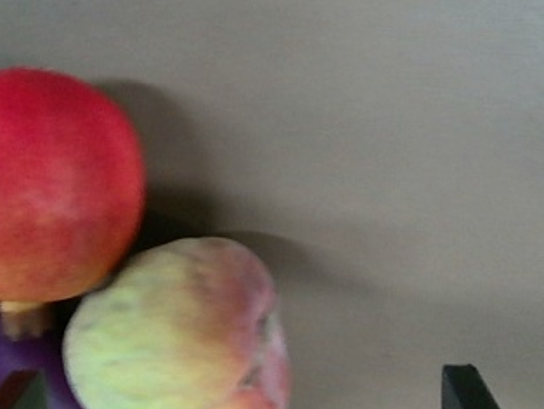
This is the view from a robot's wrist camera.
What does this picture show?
A red pomegranate and a yellowish-green and pink peach sit close together on a plain greyish surface, with part of something purple beside them and dark gripper tips at the bottom edge.

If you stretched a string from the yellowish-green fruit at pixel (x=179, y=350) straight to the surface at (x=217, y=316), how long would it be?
approx 0.015 metres

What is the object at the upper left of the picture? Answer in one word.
Pomegranate

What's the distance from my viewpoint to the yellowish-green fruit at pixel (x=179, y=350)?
0.203 metres or so.

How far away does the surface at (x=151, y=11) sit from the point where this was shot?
It's about 0.234 metres away.

